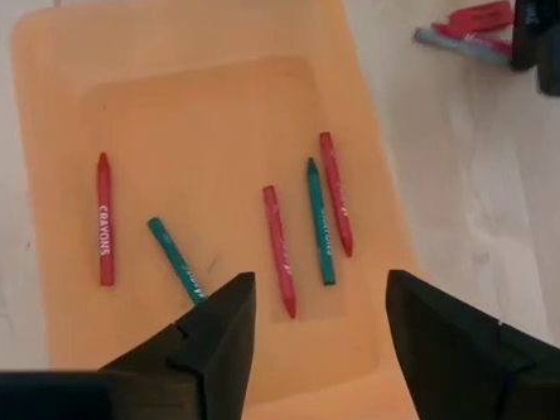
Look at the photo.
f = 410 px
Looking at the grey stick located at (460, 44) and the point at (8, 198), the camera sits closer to the point at (8, 198).
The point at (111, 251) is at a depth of 261 mm.
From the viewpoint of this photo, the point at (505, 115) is 309 mm away.
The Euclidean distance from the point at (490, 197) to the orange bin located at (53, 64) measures 324 mm.
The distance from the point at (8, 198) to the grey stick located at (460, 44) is 345 mm.
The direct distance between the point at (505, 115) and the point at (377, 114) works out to 100 mm.
